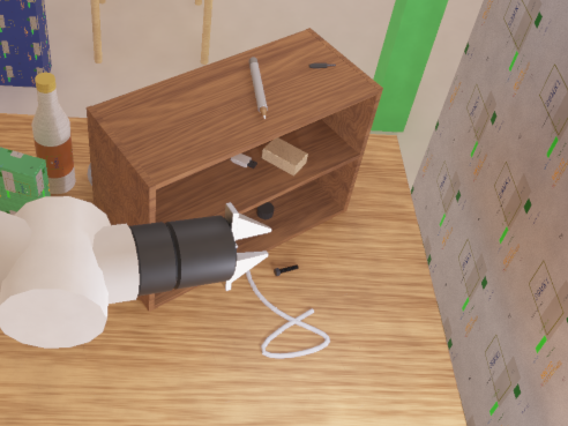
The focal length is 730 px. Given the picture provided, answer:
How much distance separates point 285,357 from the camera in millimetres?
1088

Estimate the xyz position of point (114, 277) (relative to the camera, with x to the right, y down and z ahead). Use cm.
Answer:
(-15.7, 6.0, 67.1)

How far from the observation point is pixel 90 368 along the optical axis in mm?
1034

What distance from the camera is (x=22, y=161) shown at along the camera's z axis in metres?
1.037

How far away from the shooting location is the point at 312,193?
4.277 feet

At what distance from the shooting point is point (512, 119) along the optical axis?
1.121 metres

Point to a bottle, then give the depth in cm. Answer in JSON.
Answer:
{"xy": [53, 136], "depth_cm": 113.3}

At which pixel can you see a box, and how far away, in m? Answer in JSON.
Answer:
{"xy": [284, 156], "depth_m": 1.131}

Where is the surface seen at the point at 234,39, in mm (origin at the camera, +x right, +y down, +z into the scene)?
(-185, -654, 2721)

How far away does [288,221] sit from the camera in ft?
4.113

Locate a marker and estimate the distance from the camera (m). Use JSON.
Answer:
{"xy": [258, 87], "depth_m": 1.036}

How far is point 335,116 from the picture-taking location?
3.930 ft

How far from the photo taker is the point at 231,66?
1.080m
